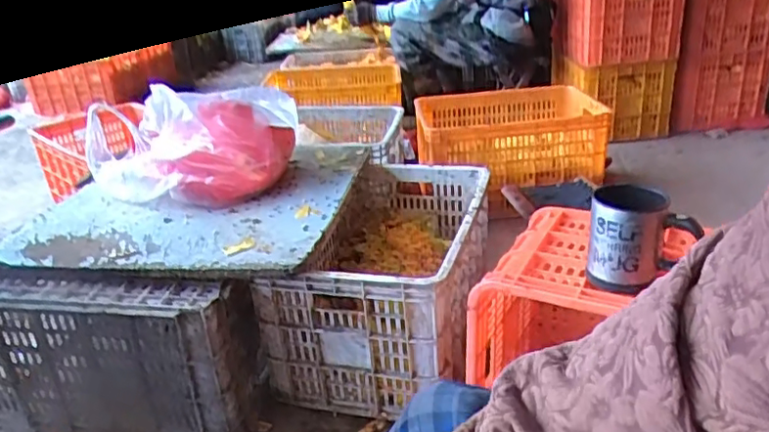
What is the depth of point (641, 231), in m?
0.72
